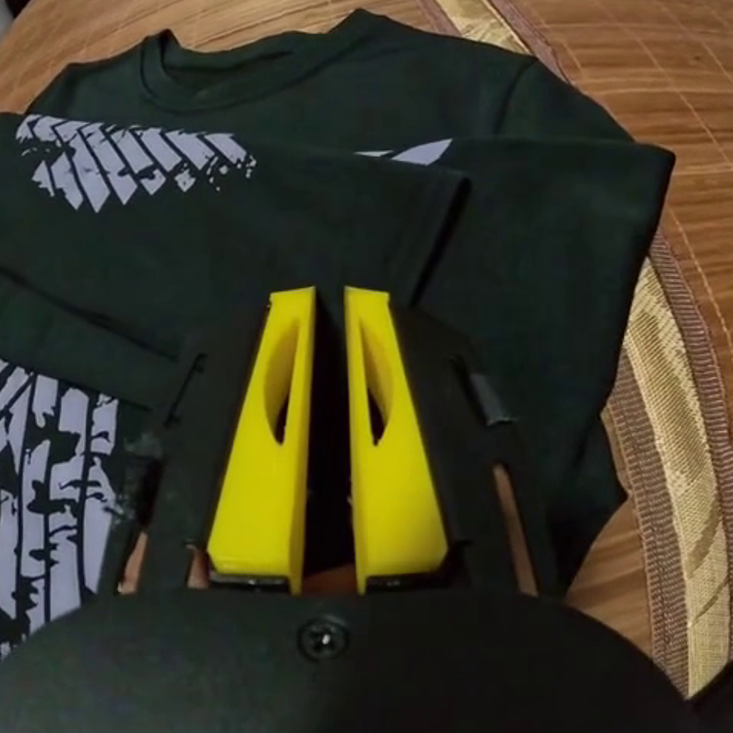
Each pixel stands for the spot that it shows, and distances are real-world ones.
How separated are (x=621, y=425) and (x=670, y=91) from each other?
0.254 meters

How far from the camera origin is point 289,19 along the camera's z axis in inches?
12.98

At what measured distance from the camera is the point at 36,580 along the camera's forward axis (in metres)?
0.196

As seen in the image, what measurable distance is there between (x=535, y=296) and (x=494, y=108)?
0.131 metres

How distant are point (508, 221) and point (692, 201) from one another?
12.7 cm

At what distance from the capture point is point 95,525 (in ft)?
0.658

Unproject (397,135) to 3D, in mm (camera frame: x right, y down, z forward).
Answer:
(21, -141, 238)

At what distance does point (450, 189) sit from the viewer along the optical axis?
0.671 ft

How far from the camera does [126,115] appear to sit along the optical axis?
311 millimetres

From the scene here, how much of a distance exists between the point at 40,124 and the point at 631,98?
21.87 inches

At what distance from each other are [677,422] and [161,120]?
41.5 centimetres

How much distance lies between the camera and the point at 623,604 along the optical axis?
15.6 cm

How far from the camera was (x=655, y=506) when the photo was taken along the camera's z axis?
166 mm

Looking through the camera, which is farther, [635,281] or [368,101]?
[368,101]

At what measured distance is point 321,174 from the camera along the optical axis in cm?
22.8

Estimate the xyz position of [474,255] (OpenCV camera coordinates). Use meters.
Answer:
(0.054, -0.054, 0.202)

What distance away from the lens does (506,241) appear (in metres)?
0.199

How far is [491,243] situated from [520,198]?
31 mm

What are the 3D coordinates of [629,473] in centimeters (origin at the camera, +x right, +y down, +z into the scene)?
(11.9, 5.0, 17.3)

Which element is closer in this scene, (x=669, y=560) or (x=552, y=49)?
(x=669, y=560)

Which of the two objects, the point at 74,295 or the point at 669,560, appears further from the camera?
the point at 74,295
